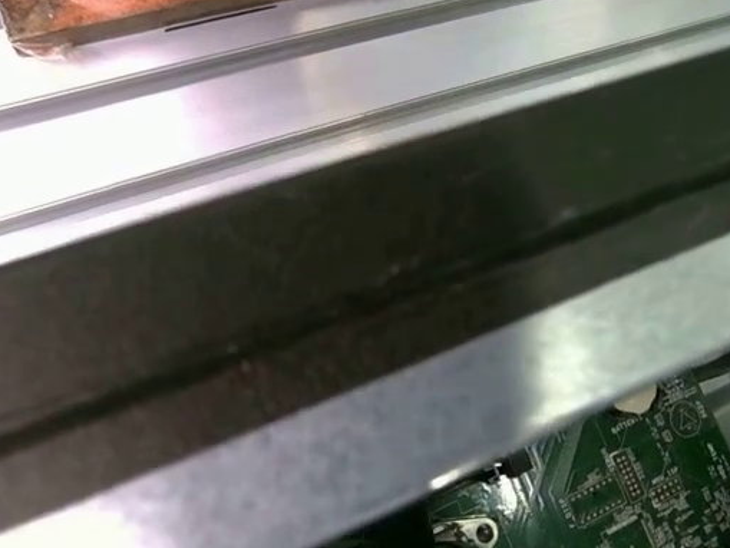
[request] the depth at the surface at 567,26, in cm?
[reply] about 25.4 cm
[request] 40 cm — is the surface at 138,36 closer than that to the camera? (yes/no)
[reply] yes
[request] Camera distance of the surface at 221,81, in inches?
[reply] about 8.6 in
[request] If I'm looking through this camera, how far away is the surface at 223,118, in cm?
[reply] about 21.5 cm
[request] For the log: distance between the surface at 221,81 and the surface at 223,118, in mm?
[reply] about 16 mm
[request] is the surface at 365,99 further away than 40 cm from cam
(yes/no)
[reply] no
